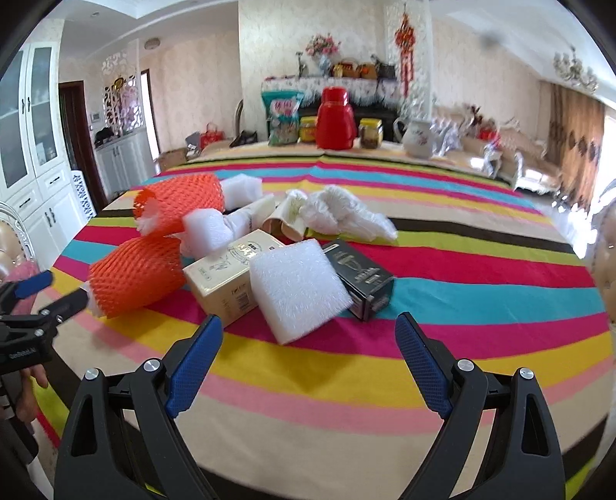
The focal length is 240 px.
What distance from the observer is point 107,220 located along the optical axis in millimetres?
448

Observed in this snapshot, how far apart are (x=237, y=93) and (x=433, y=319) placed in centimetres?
420.2

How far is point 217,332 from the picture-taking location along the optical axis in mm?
106

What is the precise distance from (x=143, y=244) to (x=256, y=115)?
8.886ft

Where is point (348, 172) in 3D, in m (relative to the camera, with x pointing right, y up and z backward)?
(0.097, 0.206, -0.567)

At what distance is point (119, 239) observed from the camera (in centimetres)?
36.4

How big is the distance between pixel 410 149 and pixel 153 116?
447.4 cm

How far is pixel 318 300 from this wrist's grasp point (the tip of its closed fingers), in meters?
0.046

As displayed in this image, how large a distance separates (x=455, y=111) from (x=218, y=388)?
380.0 centimetres

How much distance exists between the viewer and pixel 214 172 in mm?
641

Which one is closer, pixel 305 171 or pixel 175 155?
pixel 305 171

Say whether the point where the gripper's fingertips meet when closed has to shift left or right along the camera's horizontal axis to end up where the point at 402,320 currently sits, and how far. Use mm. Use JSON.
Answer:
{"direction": "right", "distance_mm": 43}

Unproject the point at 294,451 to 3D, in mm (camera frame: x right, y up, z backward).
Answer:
(-11, -136, -122)

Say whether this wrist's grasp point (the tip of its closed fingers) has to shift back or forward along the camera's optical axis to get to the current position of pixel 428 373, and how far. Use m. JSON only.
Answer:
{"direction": "back", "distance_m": 0.056}

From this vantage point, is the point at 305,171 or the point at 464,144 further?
the point at 464,144

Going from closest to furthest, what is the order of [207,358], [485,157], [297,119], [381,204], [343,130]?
[207,358] → [381,204] → [343,130] → [297,119] → [485,157]

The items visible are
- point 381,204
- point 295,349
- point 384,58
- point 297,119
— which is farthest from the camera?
point 384,58

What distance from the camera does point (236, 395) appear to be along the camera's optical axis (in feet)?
0.517

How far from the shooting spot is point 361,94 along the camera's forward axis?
210.0 centimetres

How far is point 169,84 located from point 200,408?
467.5cm

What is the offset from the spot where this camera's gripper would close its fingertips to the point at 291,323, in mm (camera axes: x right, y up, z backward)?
(-14, -13, -34)

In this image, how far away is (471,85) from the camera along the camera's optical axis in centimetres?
225.9

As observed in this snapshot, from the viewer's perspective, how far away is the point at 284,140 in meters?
0.854

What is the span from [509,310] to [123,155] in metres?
3.722

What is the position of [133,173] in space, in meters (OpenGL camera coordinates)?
(-2.425, 1.111, -2.464)

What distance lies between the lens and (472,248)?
0.301 metres

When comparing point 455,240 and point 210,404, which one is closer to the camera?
point 210,404
